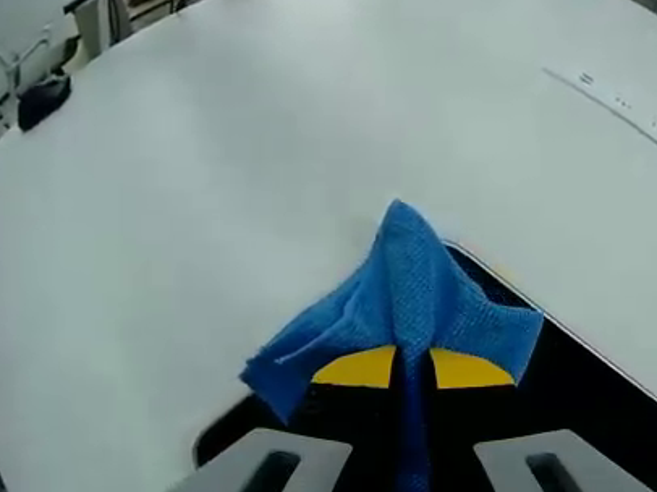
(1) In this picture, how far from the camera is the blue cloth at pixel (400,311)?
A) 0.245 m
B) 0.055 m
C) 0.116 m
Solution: C
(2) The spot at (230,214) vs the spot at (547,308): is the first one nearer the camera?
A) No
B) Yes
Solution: A
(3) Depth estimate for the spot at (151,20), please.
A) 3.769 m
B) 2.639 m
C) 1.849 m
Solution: B
